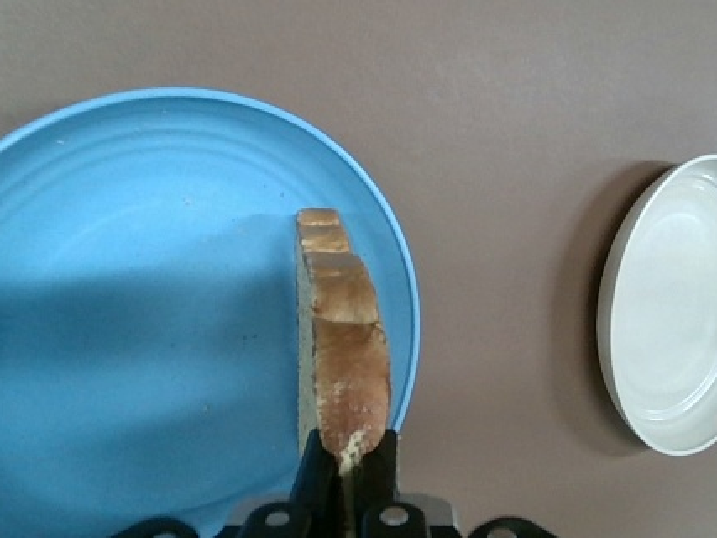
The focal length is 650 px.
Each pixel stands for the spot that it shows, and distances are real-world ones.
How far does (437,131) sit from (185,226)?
5.25 inches

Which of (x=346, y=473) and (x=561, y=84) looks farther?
(x=561, y=84)

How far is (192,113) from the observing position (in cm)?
24.3

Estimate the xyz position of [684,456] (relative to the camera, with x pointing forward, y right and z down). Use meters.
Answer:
(0.476, 0.240, 0.138)

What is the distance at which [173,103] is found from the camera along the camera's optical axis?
0.239 m

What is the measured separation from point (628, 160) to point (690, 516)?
284 millimetres

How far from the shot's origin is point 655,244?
1.360ft

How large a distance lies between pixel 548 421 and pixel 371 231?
187 millimetres

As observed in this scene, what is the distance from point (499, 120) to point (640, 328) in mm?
181

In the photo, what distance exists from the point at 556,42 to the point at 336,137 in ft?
0.491

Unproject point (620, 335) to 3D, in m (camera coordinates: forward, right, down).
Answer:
(0.407, 0.166, 0.042)

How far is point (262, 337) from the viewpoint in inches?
10.95

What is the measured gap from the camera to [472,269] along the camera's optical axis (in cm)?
34.2

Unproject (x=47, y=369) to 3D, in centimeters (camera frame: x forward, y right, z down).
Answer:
(23.5, -10.8, 3.5)

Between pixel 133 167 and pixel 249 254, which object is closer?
pixel 133 167

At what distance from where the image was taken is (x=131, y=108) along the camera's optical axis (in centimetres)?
23.2

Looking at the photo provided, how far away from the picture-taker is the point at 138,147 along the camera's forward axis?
0.781 ft

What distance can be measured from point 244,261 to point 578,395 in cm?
24.0

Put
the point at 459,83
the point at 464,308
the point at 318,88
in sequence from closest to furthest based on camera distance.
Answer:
the point at 318,88, the point at 459,83, the point at 464,308

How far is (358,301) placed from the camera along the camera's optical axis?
0.538ft

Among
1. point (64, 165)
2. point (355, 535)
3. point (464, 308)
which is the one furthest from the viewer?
point (464, 308)

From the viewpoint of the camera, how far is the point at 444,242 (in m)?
0.329

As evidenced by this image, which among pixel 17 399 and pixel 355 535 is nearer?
pixel 355 535
